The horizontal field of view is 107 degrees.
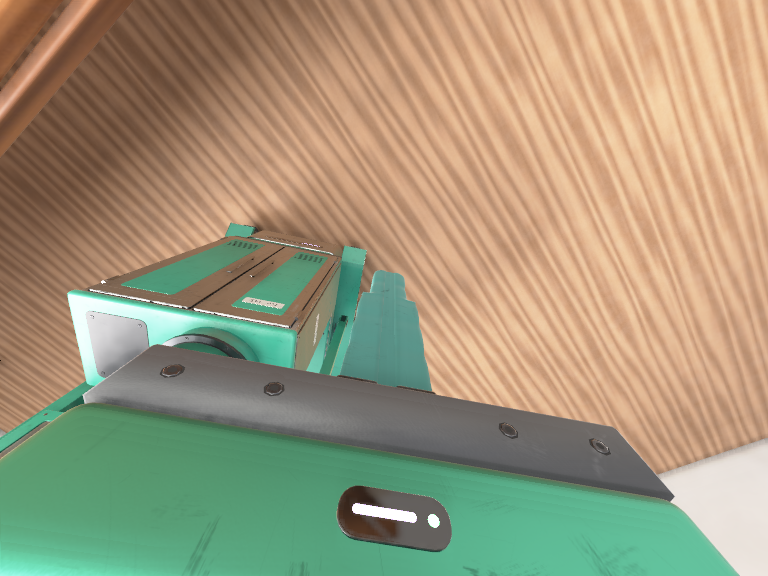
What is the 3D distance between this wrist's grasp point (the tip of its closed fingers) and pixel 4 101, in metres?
0.51

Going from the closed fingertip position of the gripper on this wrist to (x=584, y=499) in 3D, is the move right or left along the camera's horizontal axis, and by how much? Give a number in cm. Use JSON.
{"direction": "right", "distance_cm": 3.8}

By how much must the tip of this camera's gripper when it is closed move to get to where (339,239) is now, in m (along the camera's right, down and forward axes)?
(-0.193, -0.207, 1.022)

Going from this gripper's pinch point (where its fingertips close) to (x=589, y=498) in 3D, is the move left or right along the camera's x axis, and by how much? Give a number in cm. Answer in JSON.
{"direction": "right", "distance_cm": 4.0}

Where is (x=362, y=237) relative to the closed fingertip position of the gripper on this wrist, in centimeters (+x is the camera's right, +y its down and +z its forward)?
(-9.4, -21.5, 101.6)

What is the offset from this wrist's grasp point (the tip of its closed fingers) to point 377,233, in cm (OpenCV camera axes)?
(-2.9, -23.0, 100.8)

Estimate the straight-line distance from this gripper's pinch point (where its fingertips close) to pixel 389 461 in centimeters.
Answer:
15.6

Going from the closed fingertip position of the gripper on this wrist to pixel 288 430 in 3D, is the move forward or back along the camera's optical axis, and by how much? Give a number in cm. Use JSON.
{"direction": "back", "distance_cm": 14.9}

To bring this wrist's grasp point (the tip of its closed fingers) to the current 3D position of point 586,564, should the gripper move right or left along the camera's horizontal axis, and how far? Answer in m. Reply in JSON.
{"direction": "right", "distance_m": 0.031}

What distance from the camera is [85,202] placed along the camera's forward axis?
3.958ft

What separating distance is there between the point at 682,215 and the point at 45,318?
9.604ft

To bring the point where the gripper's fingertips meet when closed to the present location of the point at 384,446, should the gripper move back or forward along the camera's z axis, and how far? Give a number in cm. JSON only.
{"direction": "back", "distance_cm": 14.8}

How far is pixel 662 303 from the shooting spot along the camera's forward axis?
129.3cm

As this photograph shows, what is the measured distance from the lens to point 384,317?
138 mm

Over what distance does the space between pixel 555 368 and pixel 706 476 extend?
44.04 inches

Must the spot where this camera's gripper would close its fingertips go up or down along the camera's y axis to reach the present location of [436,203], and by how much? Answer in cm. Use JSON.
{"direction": "up", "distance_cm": 34.2}

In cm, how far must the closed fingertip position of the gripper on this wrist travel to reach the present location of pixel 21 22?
45.7

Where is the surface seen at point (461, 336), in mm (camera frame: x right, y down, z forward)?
(375, 235, 1390)

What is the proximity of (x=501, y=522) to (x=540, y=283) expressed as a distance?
1401 mm

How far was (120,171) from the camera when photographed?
1156 mm
